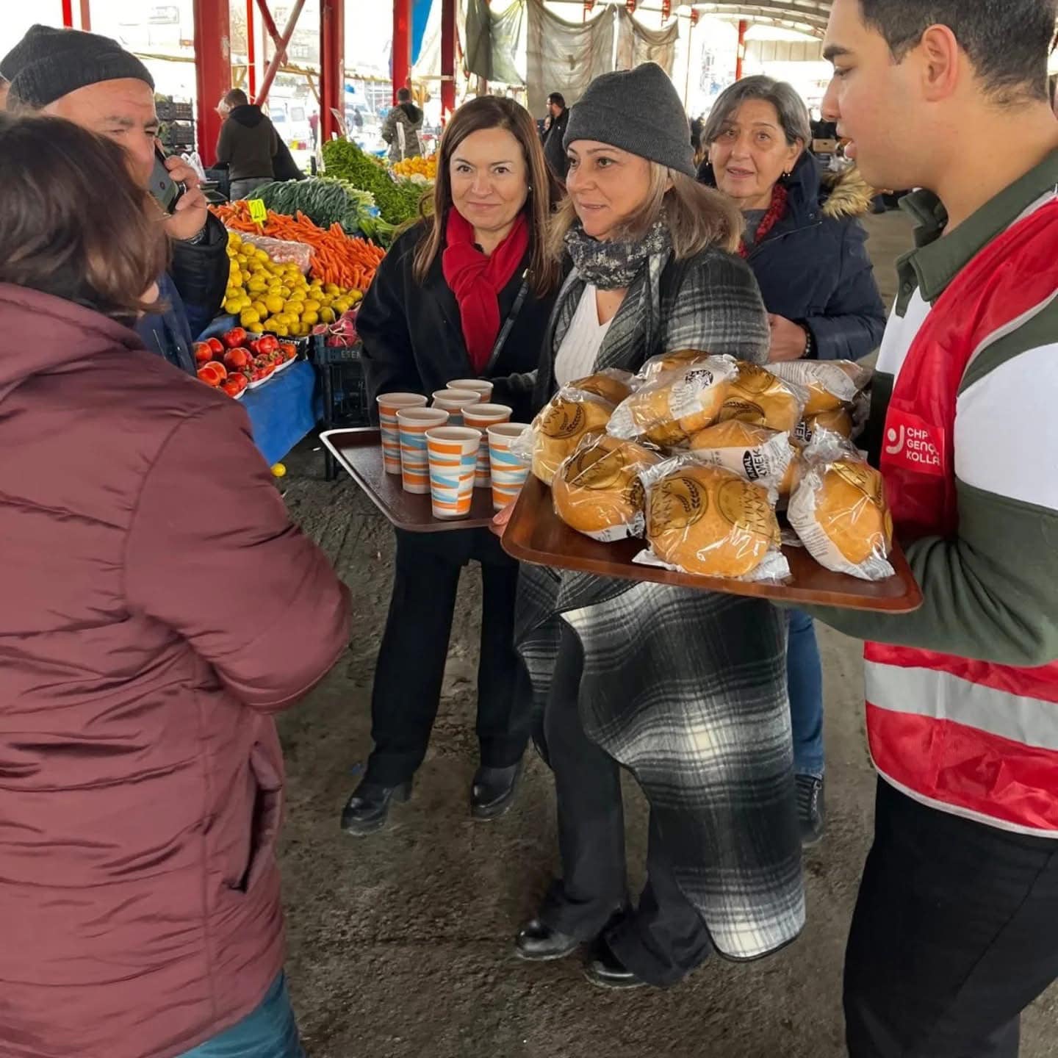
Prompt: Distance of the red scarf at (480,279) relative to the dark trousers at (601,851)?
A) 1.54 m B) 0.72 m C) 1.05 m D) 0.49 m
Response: C

